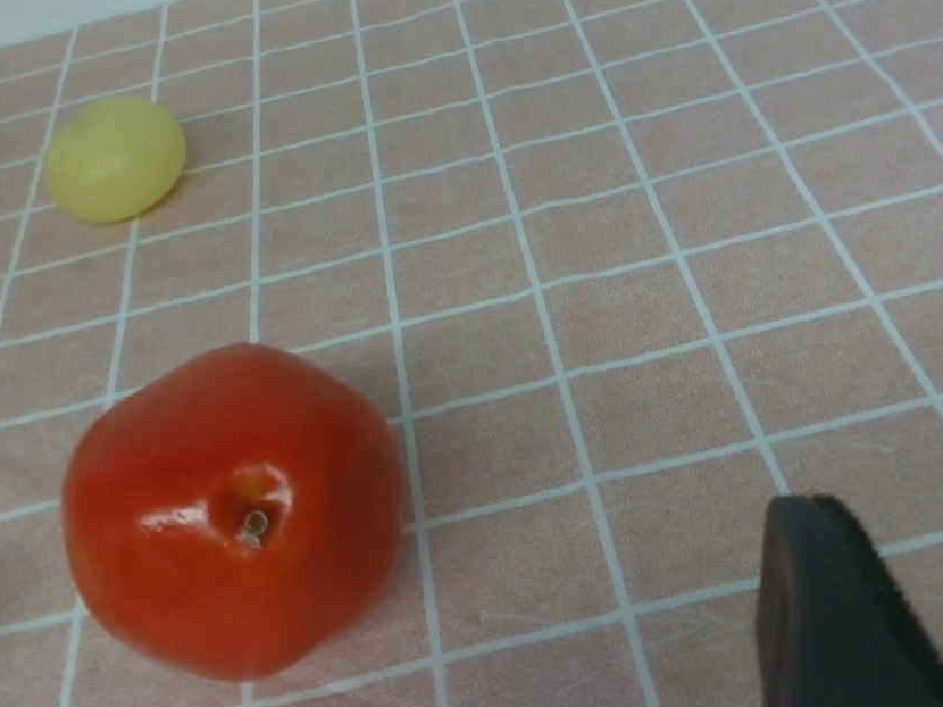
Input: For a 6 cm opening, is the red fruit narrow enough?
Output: no
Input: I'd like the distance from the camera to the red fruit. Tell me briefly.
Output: The camera is 21.6 cm from the red fruit.
